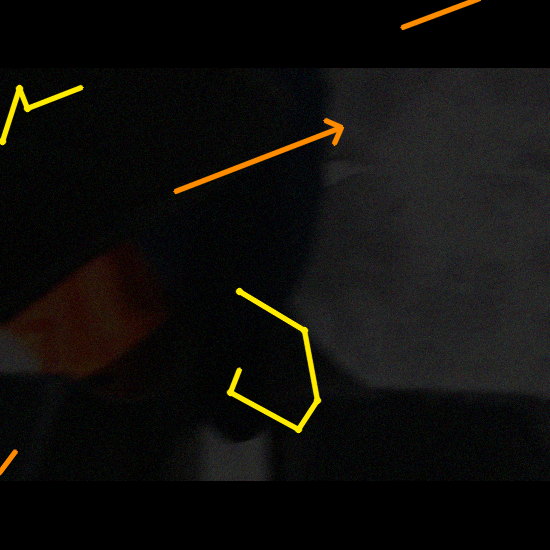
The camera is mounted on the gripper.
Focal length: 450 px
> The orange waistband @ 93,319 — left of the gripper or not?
yes
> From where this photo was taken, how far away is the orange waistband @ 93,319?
Roughly 14.2 centimeters.
